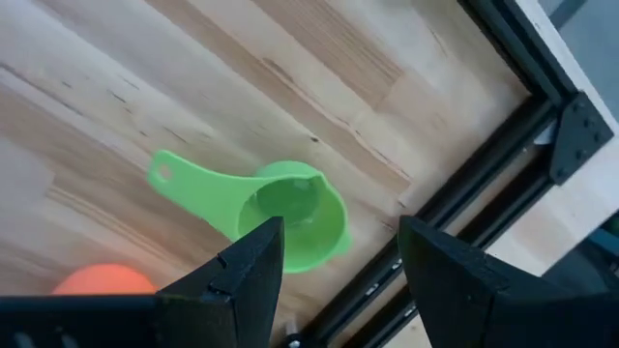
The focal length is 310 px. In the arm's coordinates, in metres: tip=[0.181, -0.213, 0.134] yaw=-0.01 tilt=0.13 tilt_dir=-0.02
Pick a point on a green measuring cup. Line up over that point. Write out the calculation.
Green measuring cup: pixel (288, 191)
Going straight down, the gripper lands at: (304, 131)
Error right in the image ≈ -0.014 m
Error up in the image ≈ -0.050 m
Image right, in the arm's axes = (cos(yaw), sin(yaw)) = (cos(-0.01), sin(-0.01)) = (1.000, -0.010)
Image up, in the arm's axes = (-sin(yaw), cos(yaw)) = (0.010, 1.000)
Move = error right × image right + error up × image up = -0.014 × (1.000, -0.010) + (-0.050) × (0.010, 1.000) = (-0.015, -0.050) m
Target = tip + move = (0.181, -0.213) + (-0.015, -0.050) = (0.166, -0.263) m
Length of the move = √((-0.015)² + (-0.050)²) = 0.052 m
Lined up before moving (within 0.02 m)? 0.052 ≥ 0.02, so no
